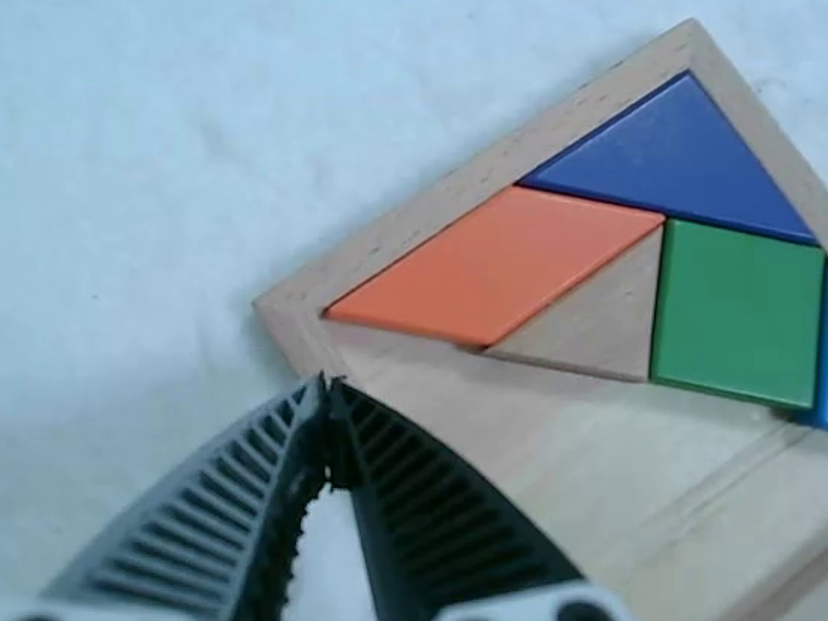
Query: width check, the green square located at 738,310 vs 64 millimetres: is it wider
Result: nope
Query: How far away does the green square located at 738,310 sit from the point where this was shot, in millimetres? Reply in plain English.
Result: In this image, the depth of the green square located at 738,310 is roughly 143 millimetres.
